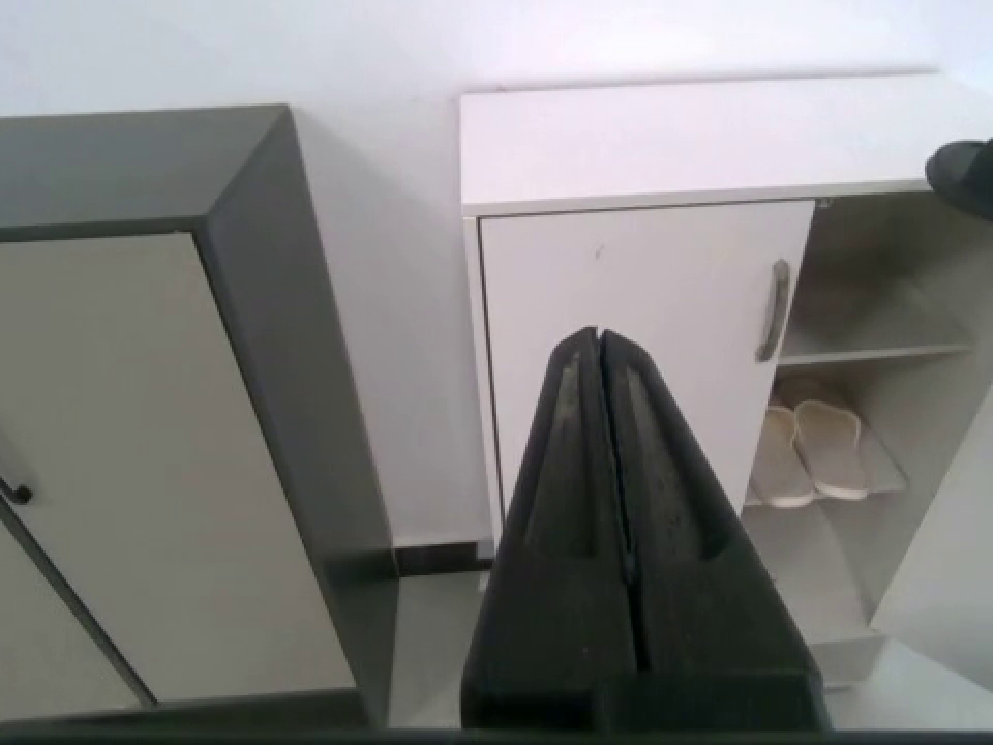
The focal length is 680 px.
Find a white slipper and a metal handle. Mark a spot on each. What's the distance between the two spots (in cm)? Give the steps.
White slipper: pixel (828, 425), depth: about 74.9 cm
Metal handle: pixel (778, 301), depth: about 46.2 cm
Gap in the image plane: about 18.7 cm
Depth gap = 74.9 - 46.2 = 28.7 cm
Straight-line distance = sqrt(gap in the image plane^2 + depth gap^2) = sqrt(18.7^2 + 28.7^2) = 34.3 cm
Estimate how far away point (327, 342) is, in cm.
65.9
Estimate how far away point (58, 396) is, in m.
0.457
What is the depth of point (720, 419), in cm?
53.2
